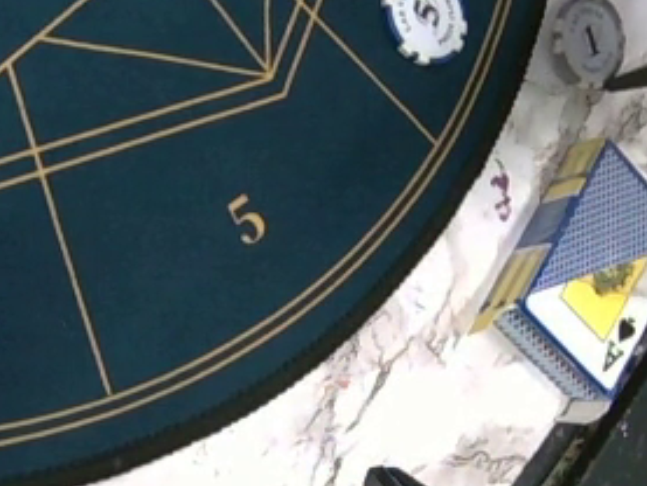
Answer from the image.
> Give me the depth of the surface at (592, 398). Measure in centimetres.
40.1 centimetres.
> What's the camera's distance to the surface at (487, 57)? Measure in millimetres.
Estimated at 403 millimetres.
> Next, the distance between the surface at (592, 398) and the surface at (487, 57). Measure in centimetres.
Around 14.8 centimetres, point to point.
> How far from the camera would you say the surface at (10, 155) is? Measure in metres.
Estimated at 0.283 metres.
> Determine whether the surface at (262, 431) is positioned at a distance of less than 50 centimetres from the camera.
yes
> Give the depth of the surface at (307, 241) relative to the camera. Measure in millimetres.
About 340 millimetres from the camera.
